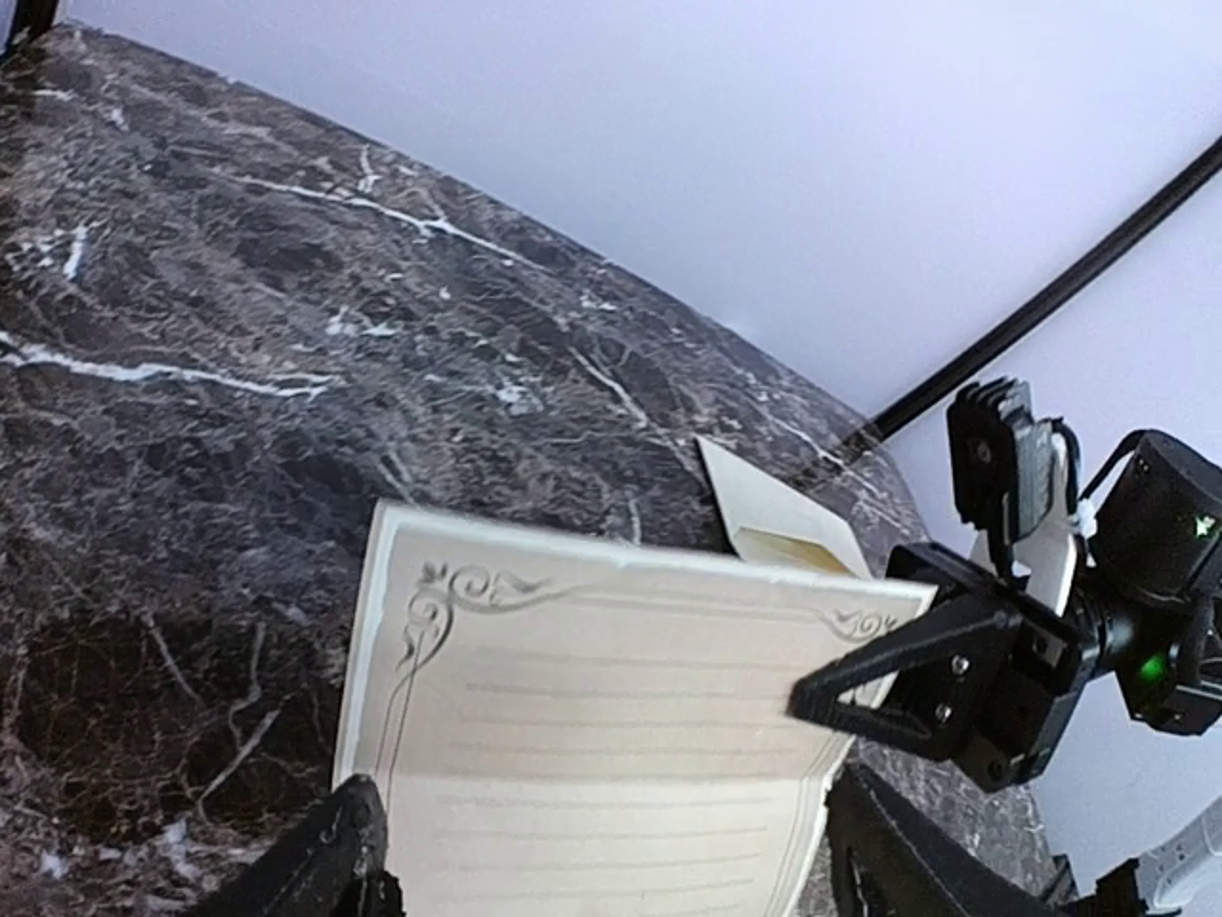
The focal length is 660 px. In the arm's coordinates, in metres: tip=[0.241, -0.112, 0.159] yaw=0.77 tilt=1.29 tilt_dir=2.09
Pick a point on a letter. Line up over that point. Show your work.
Letter: pixel (611, 707)
Going straight down, the gripper lands at: (314, 873)
Gap right in the image: about 0.048 m
Gap up in the image: about 0.050 m
Image right, in the arm's axes = (cos(yaw), sin(yaw)) = (cos(0.77), sin(0.77)) = (0.718, 0.696)
Image up, in the arm's axes = (-sin(yaw), cos(yaw)) = (-0.696, 0.718)
Move = gap right * image right + gap up * image up = 0.048 * (0.718, 0.696) + 0.050 * (-0.696, 0.718) = (0.000, 0.069) m
Target = tip + move = (0.241, -0.112) + (0.000, 0.069) = (0.241, -0.043) m
Length of the move = sqrt(0.000^2 + 0.069^2) = 0.069 m
Lined up already (within 0.02 m)? 0.069 >= 0.02, so no
